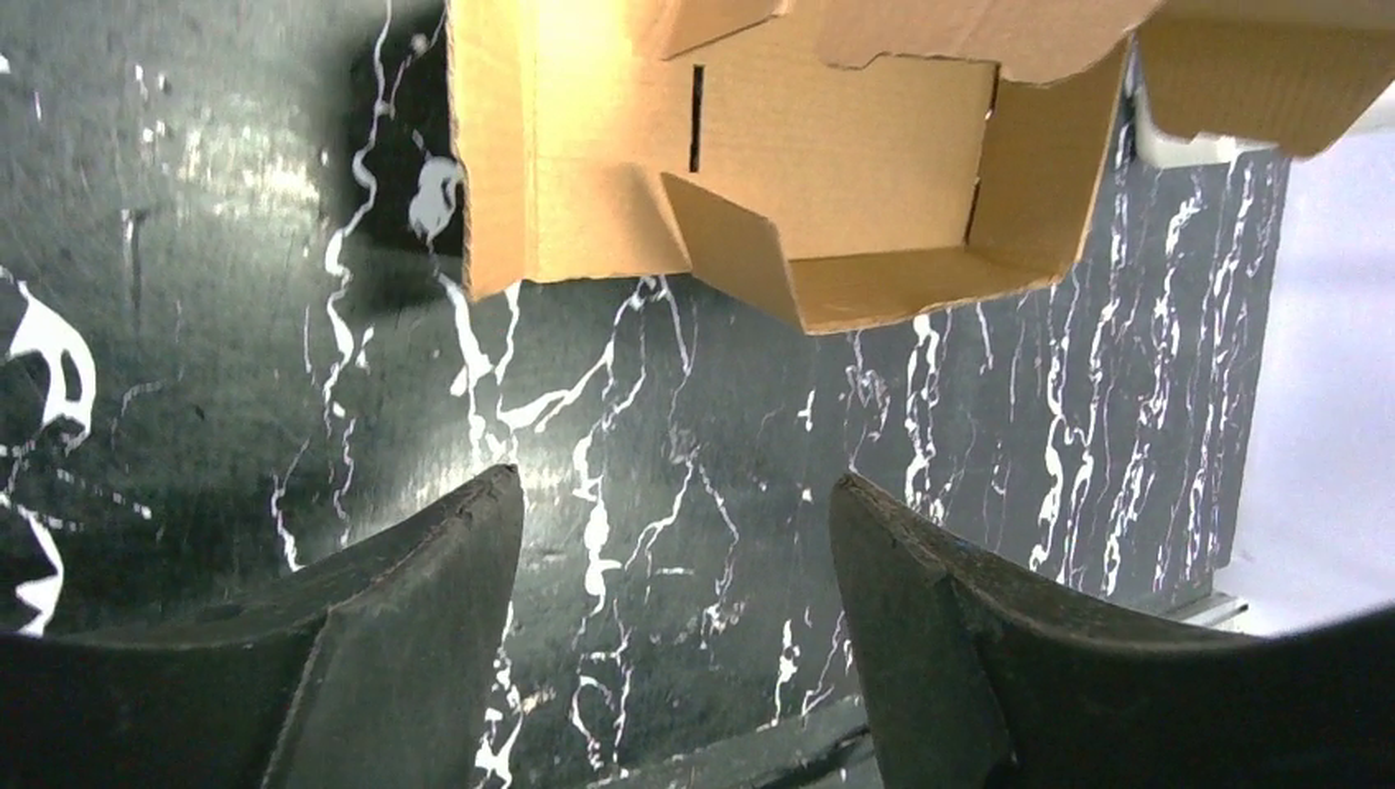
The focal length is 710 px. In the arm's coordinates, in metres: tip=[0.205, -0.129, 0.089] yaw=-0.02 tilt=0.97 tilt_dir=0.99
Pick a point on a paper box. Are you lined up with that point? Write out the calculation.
Paper box: pixel (578, 115)
Spot straight below the gripper: (516, 438)
Gap right in the image ≈ 0.013 m
Gap up in the image ≈ 0.090 m
Image right, in the arm's axes = (cos(yaw), sin(yaw)) = (cos(-0.02), sin(-0.02)) = (1.000, -0.020)
Image up, in the arm's axes = (-sin(yaw), cos(yaw)) = (0.020, 1.000)
Move = gap right * image right + gap up * image up = 0.013 * (1.000, -0.020) + 0.090 * (0.020, 1.000) = (0.015, 0.090) m
New position = tip + move = (0.205, -0.129) + (0.015, 0.090) = (0.220, -0.039) m
Distance to move = sqrt(0.015^2 + 0.090^2) = 0.091 m
Lined up (within 0.02 m)? 0.091 >= 0.02, so no
